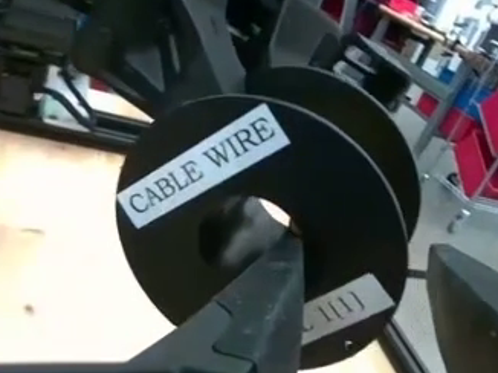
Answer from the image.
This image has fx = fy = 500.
What distance separates the black spool seen at (268, 219) from the camera?
(a) 12 centimetres
(b) 6 centimetres
(c) 25 centimetres
(d) 3 centimetres
Answer:
(a)
